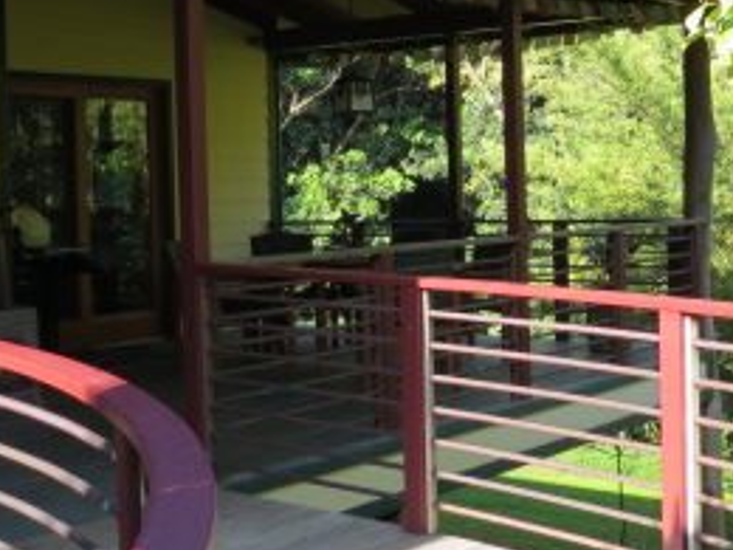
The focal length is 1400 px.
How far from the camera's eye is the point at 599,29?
1185 cm

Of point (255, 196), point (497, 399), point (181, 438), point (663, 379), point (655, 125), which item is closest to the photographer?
point (181, 438)

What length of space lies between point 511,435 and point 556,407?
63cm

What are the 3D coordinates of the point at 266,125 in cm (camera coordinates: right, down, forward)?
(-81, -121, 1129)

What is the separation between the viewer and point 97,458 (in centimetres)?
599

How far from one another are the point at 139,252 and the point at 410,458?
5364 millimetres

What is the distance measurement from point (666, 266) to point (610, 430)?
157 centimetres

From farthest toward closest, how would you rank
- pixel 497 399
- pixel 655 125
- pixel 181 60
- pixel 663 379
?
pixel 655 125
pixel 497 399
pixel 181 60
pixel 663 379

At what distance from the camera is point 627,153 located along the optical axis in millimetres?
19247

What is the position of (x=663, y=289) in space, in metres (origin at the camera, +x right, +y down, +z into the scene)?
(2.24, 0.10, 10.45)

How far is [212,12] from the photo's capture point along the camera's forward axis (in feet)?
35.4

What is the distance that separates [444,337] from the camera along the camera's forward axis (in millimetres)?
8038

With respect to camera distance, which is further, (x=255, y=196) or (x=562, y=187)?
(x=562, y=187)

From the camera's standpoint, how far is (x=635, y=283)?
34.0 feet

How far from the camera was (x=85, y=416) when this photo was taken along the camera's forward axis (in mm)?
6735

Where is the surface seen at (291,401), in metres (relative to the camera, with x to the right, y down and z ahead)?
(-0.39, 0.66, 7.40)

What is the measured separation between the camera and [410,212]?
44.9 feet

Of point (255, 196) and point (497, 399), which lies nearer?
point (497, 399)

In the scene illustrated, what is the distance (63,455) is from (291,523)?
1322mm

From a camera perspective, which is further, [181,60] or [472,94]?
[472,94]

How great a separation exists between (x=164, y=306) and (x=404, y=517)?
531 centimetres

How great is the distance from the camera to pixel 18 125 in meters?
8.98

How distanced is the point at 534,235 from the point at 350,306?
3767mm
